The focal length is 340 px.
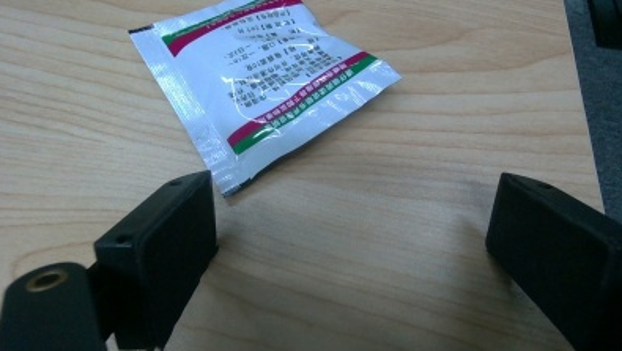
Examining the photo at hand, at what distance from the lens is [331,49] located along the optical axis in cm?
12.6

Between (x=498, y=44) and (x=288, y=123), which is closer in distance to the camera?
(x=288, y=123)

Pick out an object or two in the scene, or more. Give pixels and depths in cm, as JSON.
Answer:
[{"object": "lone sachet", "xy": [260, 76], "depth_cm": 12.2}]

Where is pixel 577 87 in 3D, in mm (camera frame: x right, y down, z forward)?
(101, -34, 127)

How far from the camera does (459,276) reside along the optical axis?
0.315 ft

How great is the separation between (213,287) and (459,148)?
90 mm

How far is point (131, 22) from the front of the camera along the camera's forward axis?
14.9 cm

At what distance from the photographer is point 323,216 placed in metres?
0.11

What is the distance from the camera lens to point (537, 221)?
72 mm

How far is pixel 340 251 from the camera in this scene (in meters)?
0.10

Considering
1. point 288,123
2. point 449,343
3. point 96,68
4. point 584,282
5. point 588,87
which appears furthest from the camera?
point 588,87

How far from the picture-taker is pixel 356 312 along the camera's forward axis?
0.09 metres

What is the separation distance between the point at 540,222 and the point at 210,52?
11.8 centimetres

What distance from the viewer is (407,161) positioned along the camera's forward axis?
0.11m

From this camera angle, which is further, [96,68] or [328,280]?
[96,68]

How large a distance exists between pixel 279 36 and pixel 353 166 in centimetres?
5.9

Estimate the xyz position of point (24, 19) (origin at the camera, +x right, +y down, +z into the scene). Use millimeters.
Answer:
(-126, -68, 152)

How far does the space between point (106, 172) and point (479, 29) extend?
0.508ft
